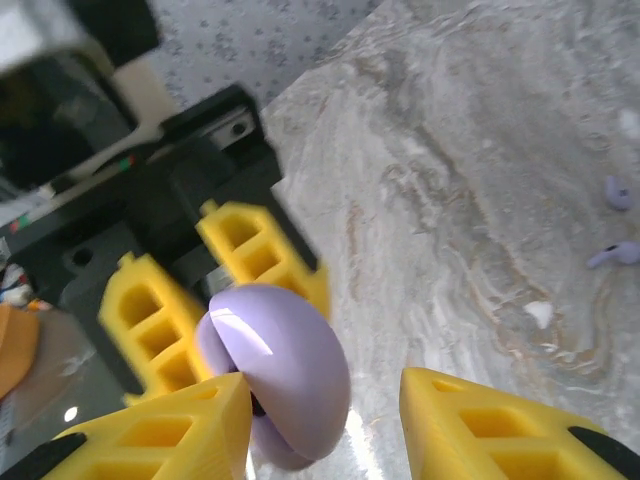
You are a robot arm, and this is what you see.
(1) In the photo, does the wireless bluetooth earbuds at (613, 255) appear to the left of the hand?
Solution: Nope
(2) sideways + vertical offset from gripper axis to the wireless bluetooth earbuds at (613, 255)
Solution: Right by 21.5 cm, then down by 6.0 cm
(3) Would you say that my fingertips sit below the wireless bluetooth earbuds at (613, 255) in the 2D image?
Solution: Yep
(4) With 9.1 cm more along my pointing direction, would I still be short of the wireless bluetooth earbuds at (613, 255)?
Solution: Yep
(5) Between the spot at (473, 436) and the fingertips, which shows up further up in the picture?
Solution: The fingertips
